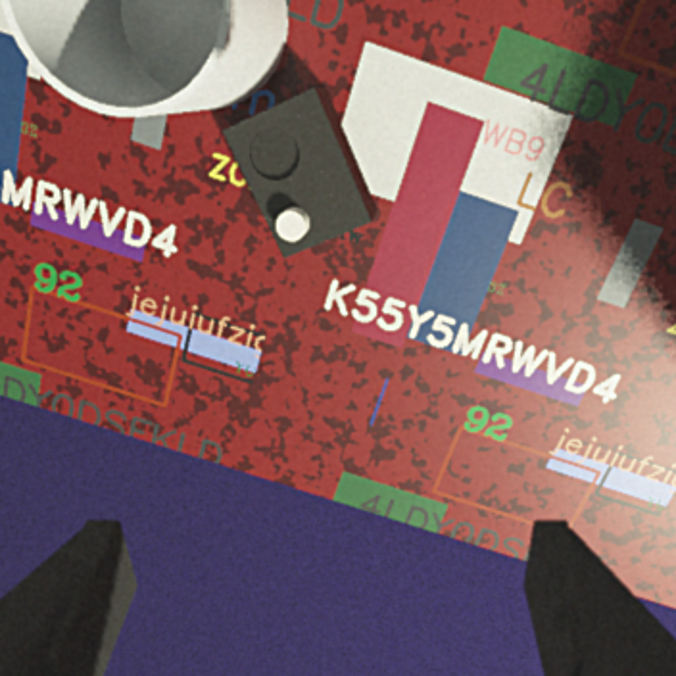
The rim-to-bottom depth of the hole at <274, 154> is 0.3 cm.
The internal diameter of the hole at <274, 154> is 2.4 cm.
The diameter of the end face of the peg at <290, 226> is 1.4 cm.
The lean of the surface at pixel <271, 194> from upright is 90 deg.
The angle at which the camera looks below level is 68 deg.
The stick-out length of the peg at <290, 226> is 1.1 cm.
